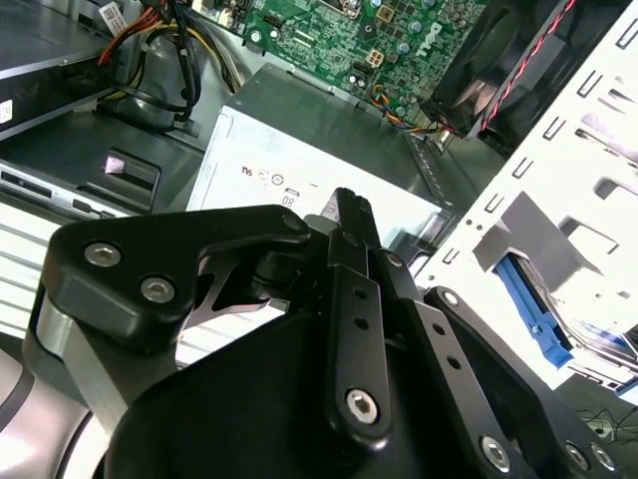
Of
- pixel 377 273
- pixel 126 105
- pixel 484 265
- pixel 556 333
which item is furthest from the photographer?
pixel 484 265

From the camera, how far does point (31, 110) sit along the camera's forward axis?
0.24 m

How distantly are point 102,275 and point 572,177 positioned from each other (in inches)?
16.33

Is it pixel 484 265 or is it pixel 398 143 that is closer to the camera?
pixel 398 143

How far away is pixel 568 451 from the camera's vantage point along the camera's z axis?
7.4 centimetres

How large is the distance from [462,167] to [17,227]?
0.909ft

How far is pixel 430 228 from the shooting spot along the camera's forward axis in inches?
8.98

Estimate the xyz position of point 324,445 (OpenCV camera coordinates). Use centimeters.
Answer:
(0.1, 3.2, 6.1)

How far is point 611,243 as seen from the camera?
0.40 meters

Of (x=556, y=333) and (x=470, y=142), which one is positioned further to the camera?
(x=556, y=333)

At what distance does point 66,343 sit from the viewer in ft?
0.25

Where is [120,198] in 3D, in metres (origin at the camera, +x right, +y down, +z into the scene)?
(-0.113, -0.022, 0.225)

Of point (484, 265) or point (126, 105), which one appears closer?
point (126, 105)

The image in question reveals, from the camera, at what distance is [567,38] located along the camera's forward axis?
0.17 metres

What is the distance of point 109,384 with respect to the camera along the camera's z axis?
0.215ft

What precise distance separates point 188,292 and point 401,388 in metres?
0.05

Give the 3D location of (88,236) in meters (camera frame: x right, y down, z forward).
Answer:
(-0.045, 0.000, 0.077)

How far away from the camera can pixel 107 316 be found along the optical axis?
0.227 feet

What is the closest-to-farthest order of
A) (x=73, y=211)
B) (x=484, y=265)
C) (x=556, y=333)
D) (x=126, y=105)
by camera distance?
(x=73, y=211), (x=556, y=333), (x=126, y=105), (x=484, y=265)

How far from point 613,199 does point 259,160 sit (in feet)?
1.14

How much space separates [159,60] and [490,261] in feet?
1.15

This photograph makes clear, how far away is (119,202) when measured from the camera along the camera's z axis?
0.23 m

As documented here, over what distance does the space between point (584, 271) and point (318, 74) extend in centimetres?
24.3
